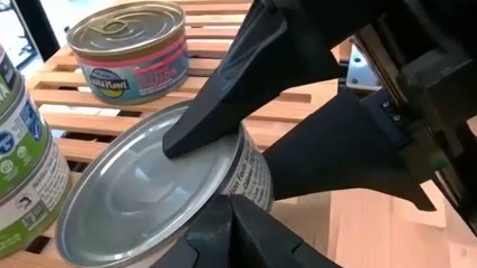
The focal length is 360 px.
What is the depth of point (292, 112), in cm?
21.2
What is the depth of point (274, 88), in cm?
11.7
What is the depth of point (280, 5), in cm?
10.6
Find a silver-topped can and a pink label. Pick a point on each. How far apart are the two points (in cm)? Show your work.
Silver-topped can: at (153, 195), depth: about 13.0 cm
Pink label: at (156, 73), depth: about 25.0 cm
Difference in the image plane: about 7.0 cm
Depth difference = 25.0 - 13.0 = 12.0 cm
Distance = sqrt(difference in the image plane^2 + depth difference^2) = sqrt(7.0^2 + 12.0^2) = 13.9 cm
